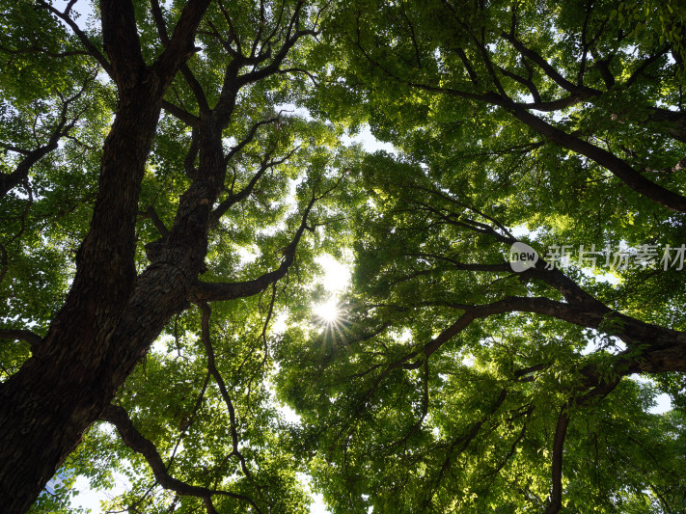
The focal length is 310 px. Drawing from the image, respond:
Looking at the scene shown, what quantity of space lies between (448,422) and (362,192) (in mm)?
7206

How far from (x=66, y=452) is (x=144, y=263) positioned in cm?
728

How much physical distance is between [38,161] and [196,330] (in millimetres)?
7247

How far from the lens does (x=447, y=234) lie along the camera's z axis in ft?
29.1

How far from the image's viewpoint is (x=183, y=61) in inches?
147

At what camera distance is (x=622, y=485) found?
21.6ft

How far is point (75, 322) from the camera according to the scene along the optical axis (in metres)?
2.70

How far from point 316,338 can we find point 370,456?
2907 millimetres

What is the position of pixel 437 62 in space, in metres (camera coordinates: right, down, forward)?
(2.13, -4.40, 7.14)

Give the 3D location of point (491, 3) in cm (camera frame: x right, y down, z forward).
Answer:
(259, -442, 554)

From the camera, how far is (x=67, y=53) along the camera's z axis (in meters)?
5.25

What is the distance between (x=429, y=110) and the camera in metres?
7.82

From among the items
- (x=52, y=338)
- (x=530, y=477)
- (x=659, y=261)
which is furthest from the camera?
(x=530, y=477)

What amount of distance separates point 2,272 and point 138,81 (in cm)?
393

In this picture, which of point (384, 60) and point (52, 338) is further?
point (384, 60)

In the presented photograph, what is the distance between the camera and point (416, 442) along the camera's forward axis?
22.9 ft

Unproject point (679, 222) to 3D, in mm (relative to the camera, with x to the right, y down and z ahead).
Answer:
(7338, -757, 6993)

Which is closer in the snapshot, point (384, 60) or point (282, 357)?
point (384, 60)

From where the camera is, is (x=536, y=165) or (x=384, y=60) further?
(x=536, y=165)

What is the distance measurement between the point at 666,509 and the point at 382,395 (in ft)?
19.0

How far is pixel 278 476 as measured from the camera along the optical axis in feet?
22.4

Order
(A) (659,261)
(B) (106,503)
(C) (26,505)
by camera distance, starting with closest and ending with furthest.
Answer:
1. (C) (26,505)
2. (B) (106,503)
3. (A) (659,261)

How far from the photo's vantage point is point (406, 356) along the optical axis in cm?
665
